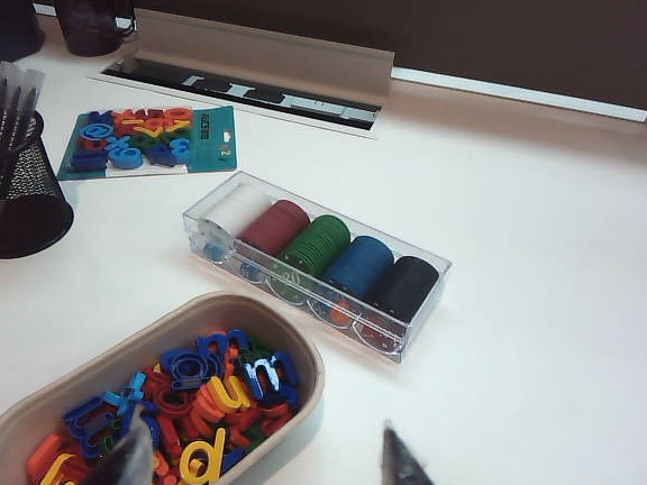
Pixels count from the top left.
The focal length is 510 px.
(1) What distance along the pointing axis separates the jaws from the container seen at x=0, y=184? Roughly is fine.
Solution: ~0.28 m.
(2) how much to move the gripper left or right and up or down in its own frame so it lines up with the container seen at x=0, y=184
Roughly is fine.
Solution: Left by 0.23 m / down by 0.09 m.
